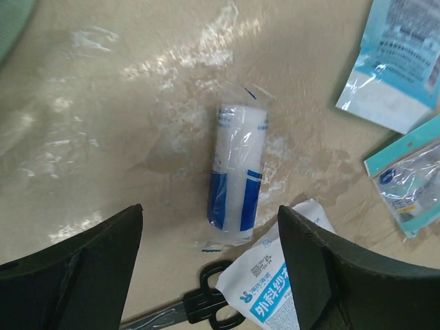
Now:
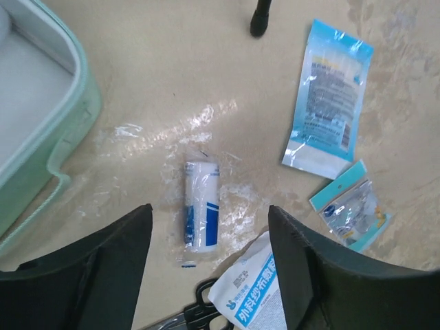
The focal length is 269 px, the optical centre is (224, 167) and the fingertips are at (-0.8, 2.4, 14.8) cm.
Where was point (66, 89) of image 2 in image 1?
out of view
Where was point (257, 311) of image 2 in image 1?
[279, 304]
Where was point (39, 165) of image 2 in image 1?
out of view
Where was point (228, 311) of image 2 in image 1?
[242, 305]
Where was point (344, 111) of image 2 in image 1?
out of view
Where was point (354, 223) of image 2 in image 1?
[419, 194]
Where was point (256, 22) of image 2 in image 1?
out of view
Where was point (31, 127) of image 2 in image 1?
out of view
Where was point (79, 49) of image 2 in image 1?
out of view
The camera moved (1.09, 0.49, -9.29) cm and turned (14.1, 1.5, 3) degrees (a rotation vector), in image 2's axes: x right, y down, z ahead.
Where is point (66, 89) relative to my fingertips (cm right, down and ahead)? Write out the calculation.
Same point in image 1: out of view, so can't triangulate
Depth by eye ≈ 22.9 cm
Right of the camera ≈ -13.6 cm
Down from the camera ≈ -6.7 cm
Offset = (right, down, depth) − fingertips = (-13.6, -6.7, 22.9) − (-0.8, 2.4, 14.8) = (-12.8, -9.1, 8.1) cm
Between the fingers? no
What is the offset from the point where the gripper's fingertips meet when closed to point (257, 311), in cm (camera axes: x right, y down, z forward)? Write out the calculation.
Same point in image 1: (279, 304)
Lens distortion: small
With the camera's turn undone = (279, 304) rotated by (-14.1, -1.5, -3) degrees = (291, 397)
Disparity in y = 397 − 311 = 86 px
Pixels from centre = 397 − 167 = 230 px
Depth = (focal length × move down − pixels from centre × move ahead) / disparity = (269 × 0.49 − 230 × (-9.29)) / 86 = (131.81 − (-2136.7)) / 86 = 2268.51 / 86 = 26.4 cm
Right of the camera ≈ 3.3 cm
Down from the camera ≈ 14.3 cm
Offset = (right, down, depth) − fingertips = (3.3, 14.3, 26.4) − (-0.8, 2.4, 14.8) = (4.1, 11.9, 11.6) cm
Between the fingers? no
